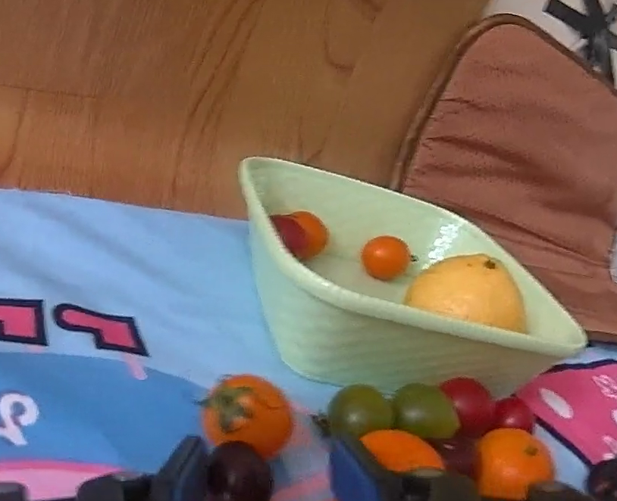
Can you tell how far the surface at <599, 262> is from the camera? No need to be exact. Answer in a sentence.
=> It's about 647 mm away.
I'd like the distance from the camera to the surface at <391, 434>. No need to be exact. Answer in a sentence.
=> I'd say 188 mm.
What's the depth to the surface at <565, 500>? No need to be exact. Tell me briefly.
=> Roughly 87 mm from the viewpoint.
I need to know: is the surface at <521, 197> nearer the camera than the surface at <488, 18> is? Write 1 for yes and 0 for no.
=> 0
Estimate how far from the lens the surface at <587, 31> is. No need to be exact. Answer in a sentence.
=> It's 496 mm away.
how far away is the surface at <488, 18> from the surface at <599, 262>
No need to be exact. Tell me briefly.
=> Approximately 361 mm.
